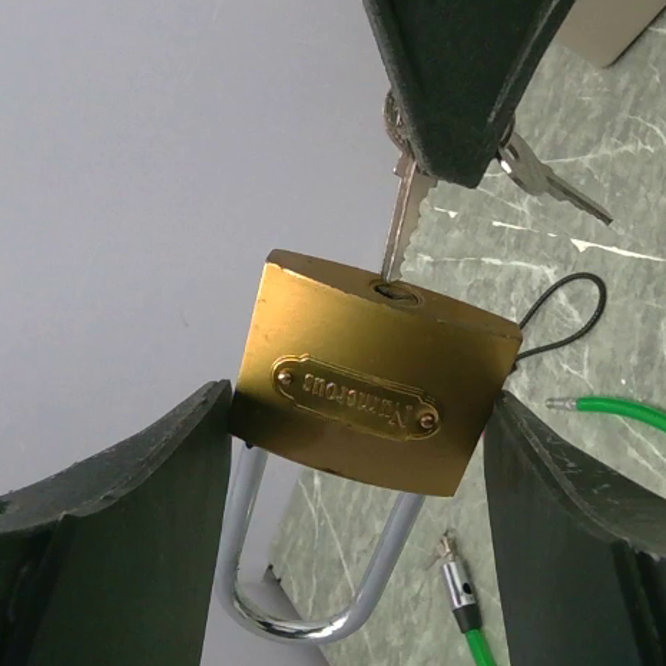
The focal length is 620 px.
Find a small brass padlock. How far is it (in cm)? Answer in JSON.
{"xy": [377, 361], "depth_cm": 13.1}
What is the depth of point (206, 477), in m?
0.110
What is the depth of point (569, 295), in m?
0.552
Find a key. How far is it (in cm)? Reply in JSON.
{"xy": [524, 168], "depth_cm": 14.0}
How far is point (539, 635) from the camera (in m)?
0.087
